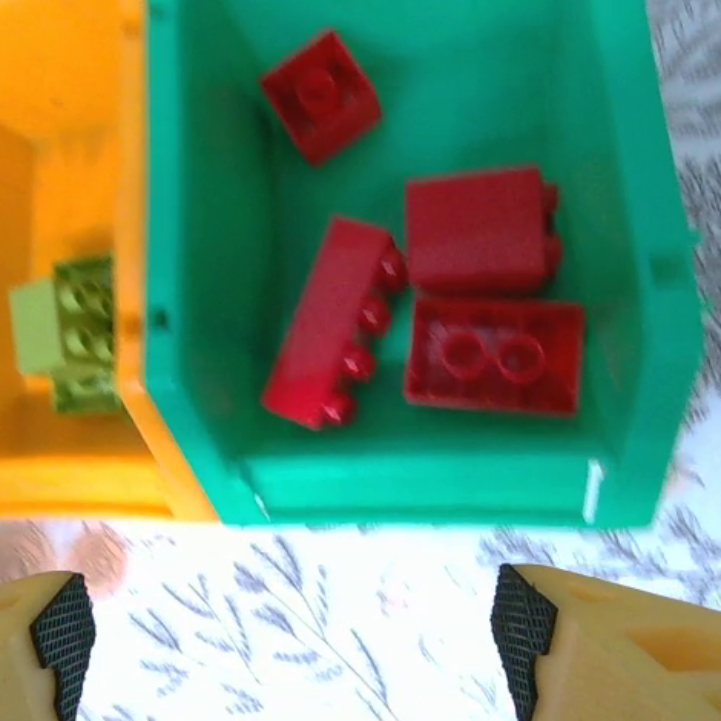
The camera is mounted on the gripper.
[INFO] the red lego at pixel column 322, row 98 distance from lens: 20.6 centimetres
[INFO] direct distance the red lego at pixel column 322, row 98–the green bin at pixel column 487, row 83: 5.8 centimetres
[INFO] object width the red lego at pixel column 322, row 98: 3.2 centimetres
